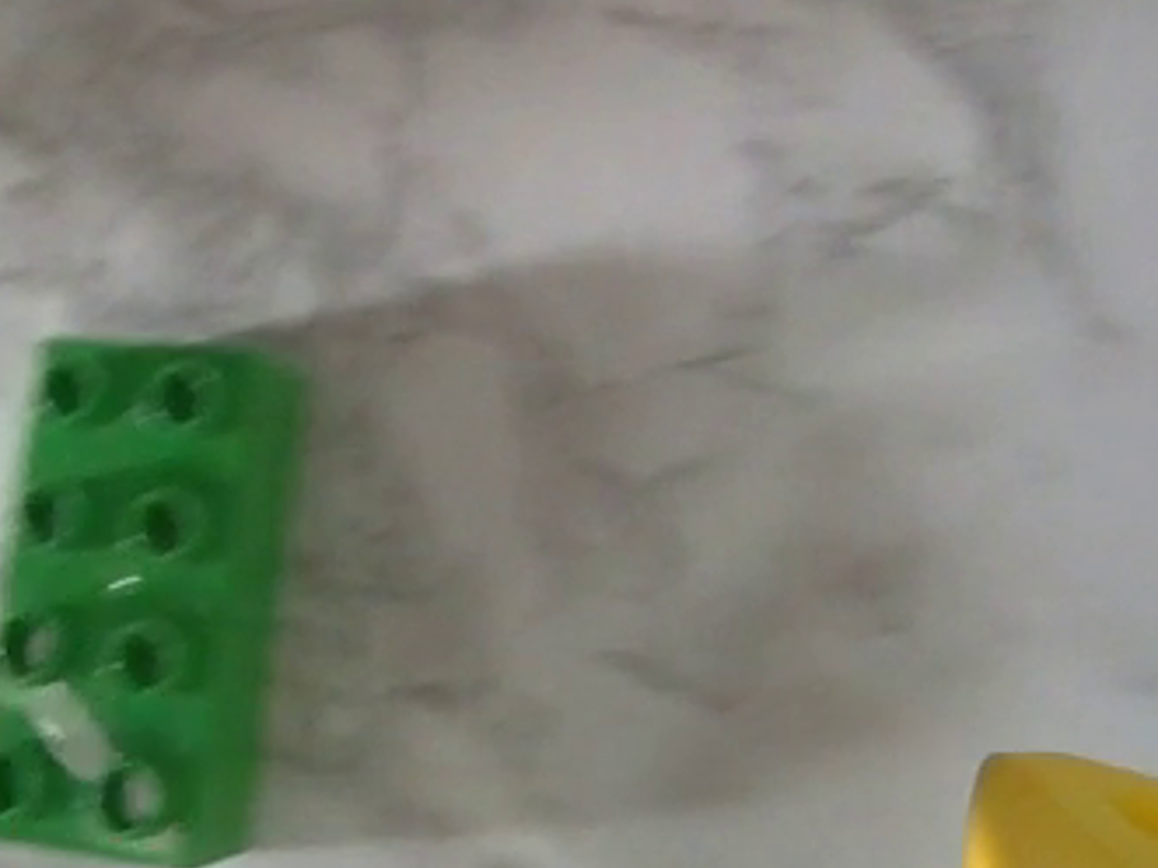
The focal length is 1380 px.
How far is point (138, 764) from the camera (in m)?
0.16
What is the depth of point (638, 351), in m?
0.18
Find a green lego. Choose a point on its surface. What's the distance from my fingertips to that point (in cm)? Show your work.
Where the fingertips would meet: pixel (466, 819), depth ≈ 9.3 cm
Green lego: pixel (159, 453), depth ≈ 17.4 cm
Forward = object depth - fingertip depth = 17.4 - 9.3 = 8.1 cm
Right of the fingertips ≈ -3.8 cm
Down from the fingertips ≈ -1.5 cm
Straight-line distance = sqrt(forward^2 + right^2 + down^2) = sqrt(8.1^2 + (-3.8)^2 + (-1.5)^2) = 9.1 cm
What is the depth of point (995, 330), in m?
0.17
